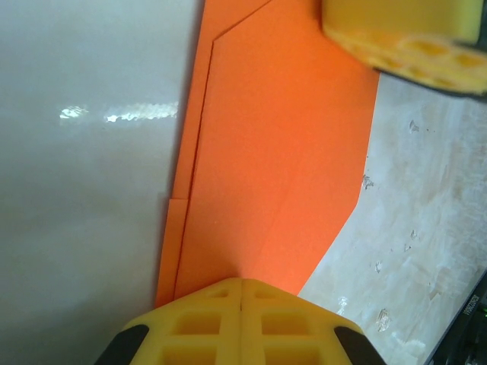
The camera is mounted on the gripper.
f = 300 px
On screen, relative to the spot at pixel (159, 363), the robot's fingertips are higher.
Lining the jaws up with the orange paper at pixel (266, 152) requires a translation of 1cm right and 4cm up.
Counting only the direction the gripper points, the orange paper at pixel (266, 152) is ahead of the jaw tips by 2cm.
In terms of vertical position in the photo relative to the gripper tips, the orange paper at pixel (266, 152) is further up.
